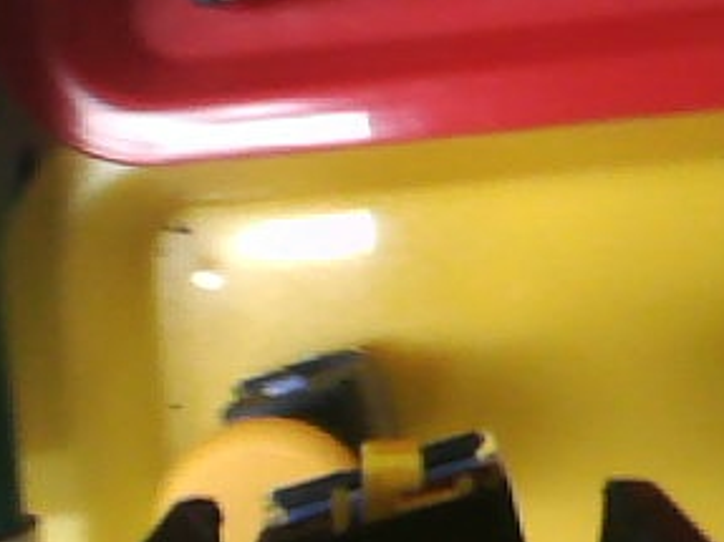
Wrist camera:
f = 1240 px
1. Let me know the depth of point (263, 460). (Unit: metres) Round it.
Maybe 0.21 metres.
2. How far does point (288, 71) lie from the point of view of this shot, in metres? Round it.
About 0.26 metres.
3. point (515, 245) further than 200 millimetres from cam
yes
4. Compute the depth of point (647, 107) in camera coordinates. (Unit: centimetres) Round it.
Around 24 centimetres.
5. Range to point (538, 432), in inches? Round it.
Roughly 11 inches from the viewpoint.
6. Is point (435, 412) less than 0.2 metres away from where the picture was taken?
no
